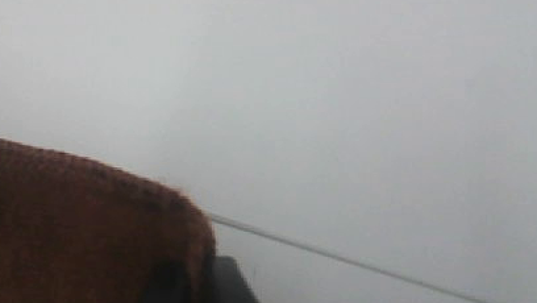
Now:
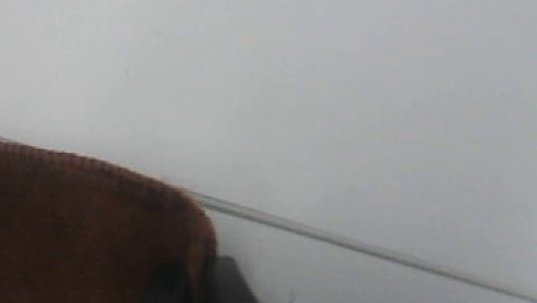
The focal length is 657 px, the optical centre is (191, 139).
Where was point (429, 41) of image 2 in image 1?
[345, 121]
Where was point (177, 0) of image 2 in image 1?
[191, 94]
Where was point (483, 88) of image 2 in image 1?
[375, 152]
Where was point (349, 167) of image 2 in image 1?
[290, 200]
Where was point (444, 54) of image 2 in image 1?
[353, 130]
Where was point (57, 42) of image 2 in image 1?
[119, 122]
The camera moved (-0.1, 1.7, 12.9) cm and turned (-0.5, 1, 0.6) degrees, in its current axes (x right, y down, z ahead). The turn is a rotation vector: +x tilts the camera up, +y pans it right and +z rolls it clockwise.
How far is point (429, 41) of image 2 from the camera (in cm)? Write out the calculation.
In image 1: (345, 121)
Lens distortion: small
Without the rotation = (345, 121) rotated by (0.5, -1, -0.6) degrees = (333, 114)
Parallax in x = 333 − 429 = -96 px
Pixels from centre = 333 − 191 = 142 px
Depth = (focal length × move right − pixels from centre × move ahead) / parallax = (657 × (-0.1) − 142 × 12.9) / (-96) = (-65.7 − 1831.8) / (-96) = -1897.5 / (-96) = 19.8 cm
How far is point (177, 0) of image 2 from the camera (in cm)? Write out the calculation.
In image 1: (191, 94)
Lens distortion: small
Without the rotation = (191, 94) rotated by (0.5, -1, -0.6) degrees = (179, 88)
Parallax in y = 88 − 0 = 88 px
Pixels from centre = 88 − 139 = -51 px
Depth = (focal length × move down − pixels from centre × move ahead) / parallax = (657 × 1.7 − (-51) × 12.9) / 88 = (1116.9 − (-657.9)) / 88 = 1774.8 / 88 = 20.2 cm
